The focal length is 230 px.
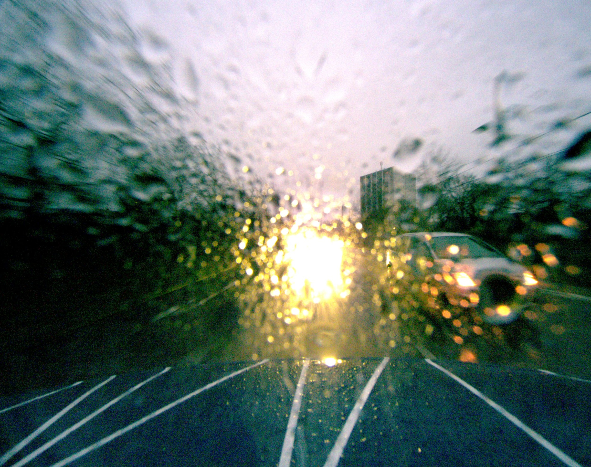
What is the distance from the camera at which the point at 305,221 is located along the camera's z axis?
61058mm

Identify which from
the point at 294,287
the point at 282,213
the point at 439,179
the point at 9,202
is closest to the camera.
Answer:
the point at 294,287

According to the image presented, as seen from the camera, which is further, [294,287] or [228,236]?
[228,236]

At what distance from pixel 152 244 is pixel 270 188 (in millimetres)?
16876

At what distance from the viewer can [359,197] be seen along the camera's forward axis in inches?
1363

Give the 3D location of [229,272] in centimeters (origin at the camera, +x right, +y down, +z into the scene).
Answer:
(-359, 212, 1293)

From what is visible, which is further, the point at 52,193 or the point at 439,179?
the point at 439,179

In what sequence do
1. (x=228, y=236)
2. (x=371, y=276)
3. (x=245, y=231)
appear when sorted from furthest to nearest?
(x=245, y=231) > (x=228, y=236) > (x=371, y=276)

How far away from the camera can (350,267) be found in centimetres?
1294

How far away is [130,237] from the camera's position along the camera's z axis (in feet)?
44.8

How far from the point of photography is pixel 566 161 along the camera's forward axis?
26705 millimetres

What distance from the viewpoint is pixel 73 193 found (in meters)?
12.4

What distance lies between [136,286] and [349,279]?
782 centimetres

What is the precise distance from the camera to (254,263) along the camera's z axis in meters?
16.9

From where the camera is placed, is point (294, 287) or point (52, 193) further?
point (52, 193)

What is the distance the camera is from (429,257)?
6.66 metres

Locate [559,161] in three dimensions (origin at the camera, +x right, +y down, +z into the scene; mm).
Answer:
(31872, -8633, 26577)

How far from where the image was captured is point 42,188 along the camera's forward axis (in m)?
11.8

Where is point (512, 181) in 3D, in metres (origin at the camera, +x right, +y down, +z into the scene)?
(30.65, -7.30, 31.40)

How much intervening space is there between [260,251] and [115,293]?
1976cm

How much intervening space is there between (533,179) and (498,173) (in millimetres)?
29472

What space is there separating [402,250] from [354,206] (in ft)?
90.9

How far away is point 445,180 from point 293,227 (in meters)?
50.0
